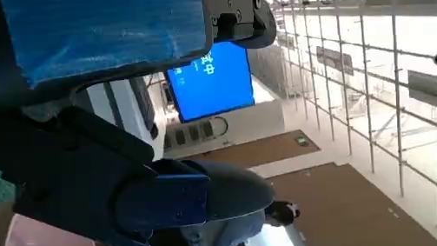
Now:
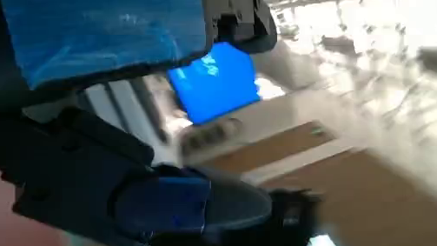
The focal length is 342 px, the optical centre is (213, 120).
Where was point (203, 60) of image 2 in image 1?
[202, 59]
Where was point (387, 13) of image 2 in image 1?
[385, 34]
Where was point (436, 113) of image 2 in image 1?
[419, 138]
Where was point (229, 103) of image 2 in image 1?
[222, 104]
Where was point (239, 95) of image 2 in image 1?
[233, 96]
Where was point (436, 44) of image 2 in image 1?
[426, 72]
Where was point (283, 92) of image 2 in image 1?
[272, 98]
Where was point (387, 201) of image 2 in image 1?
[361, 217]
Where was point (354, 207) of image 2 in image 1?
[329, 220]
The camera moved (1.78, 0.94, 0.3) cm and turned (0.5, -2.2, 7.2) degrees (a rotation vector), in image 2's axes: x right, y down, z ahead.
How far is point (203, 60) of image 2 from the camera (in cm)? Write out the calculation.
Same point in image 1: (202, 59)
Lens distortion: small
Without the rotation = (202, 59) rotated by (-0.5, 2.2, -7.2) degrees = (208, 63)
Shift in x = 208 - 203 = 5 px, too small to triangulate
Estimated depth ≈ 137.2 cm
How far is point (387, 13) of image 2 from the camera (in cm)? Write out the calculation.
Same point in image 1: (385, 34)
Lens distortion: small
Without the rotation = (385, 34) rotated by (-0.5, 2.2, -7.2) degrees = (389, 13)
Shift in x = 389 - 387 = 2 px, too small to triangulate
Estimated depth ≈ 319.7 cm
